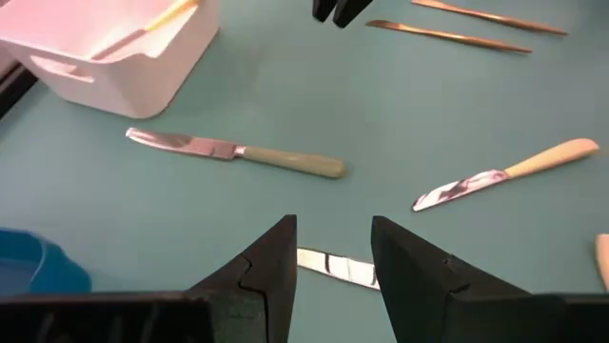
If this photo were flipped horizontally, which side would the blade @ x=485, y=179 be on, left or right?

left

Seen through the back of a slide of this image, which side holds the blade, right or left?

left

